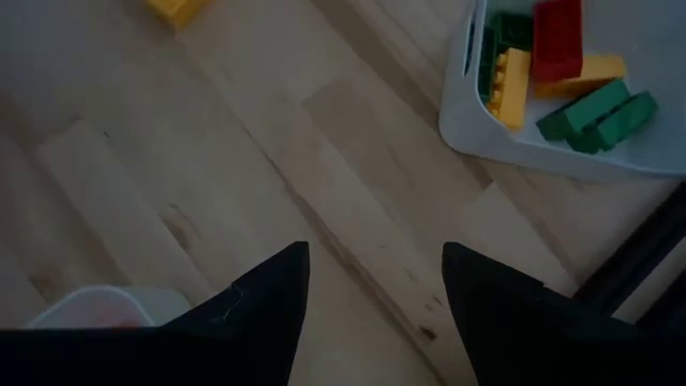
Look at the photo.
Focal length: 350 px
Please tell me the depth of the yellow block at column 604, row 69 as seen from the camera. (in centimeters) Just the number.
28.1
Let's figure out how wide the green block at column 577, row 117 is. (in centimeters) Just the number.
2.6
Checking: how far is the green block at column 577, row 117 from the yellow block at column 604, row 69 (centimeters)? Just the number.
4.9
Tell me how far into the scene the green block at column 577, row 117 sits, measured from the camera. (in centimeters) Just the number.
27.5
